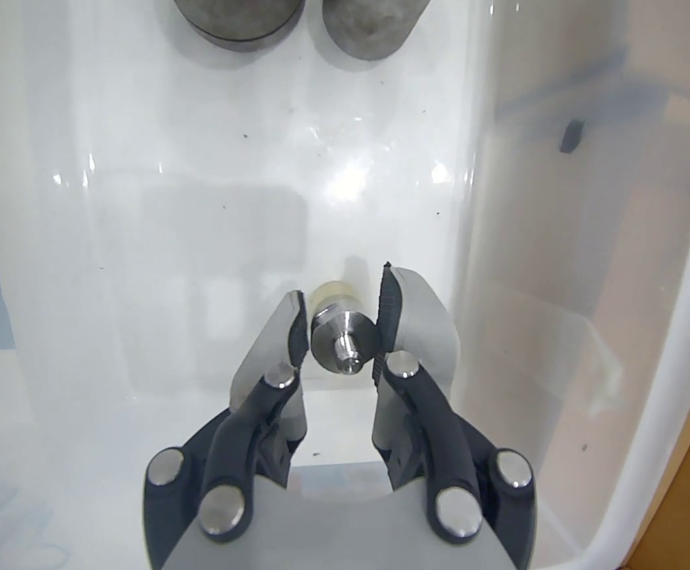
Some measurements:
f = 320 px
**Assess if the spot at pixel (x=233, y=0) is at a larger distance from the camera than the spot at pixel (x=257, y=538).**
Yes.

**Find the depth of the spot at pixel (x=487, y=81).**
13.6 centimeters.

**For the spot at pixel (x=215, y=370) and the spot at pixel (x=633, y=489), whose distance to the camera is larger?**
The spot at pixel (x=215, y=370).

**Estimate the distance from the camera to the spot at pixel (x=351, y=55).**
13.0 centimeters.

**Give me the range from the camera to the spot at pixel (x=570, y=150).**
9.5 centimeters.

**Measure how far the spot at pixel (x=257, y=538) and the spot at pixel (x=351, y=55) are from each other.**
16.0 centimeters.

